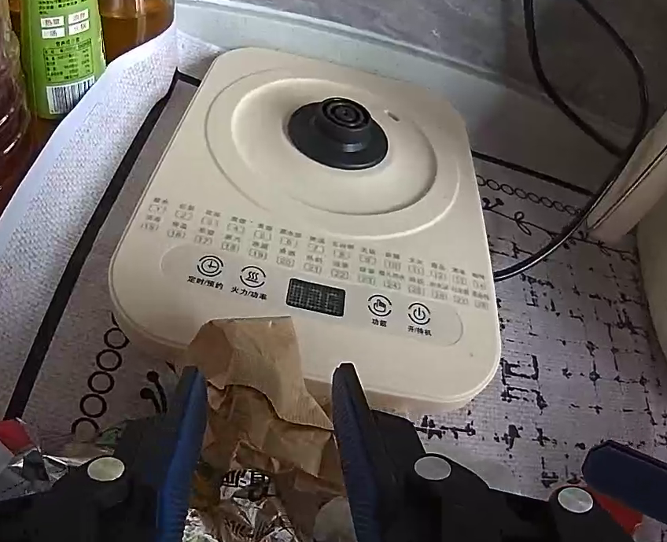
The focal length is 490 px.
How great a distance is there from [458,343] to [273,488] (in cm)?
10.2

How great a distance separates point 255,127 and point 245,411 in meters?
0.170

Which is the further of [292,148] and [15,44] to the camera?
[292,148]

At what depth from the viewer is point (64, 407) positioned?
0.544 ft

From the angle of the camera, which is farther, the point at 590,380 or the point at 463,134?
the point at 463,134

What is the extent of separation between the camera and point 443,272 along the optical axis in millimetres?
221

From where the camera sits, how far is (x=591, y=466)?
139 millimetres

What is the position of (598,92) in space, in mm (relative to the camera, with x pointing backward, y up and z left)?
(-313, 132, -208)

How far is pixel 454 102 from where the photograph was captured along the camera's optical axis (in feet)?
1.062

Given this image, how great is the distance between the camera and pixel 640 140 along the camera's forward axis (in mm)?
244

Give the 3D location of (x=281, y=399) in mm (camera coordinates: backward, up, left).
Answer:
(-134, -36, 14)

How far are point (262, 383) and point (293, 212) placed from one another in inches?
4.15

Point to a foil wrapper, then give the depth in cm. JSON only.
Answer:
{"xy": [243, 541], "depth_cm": 11.7}

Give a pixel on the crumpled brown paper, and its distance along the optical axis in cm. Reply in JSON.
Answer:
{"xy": [259, 392], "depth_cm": 13.3}

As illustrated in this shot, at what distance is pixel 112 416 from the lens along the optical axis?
0.171 meters

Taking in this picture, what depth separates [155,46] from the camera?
0.824ft

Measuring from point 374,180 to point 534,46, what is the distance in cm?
16.2

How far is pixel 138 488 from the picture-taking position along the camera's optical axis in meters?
0.073

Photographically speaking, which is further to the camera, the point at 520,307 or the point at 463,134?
the point at 463,134
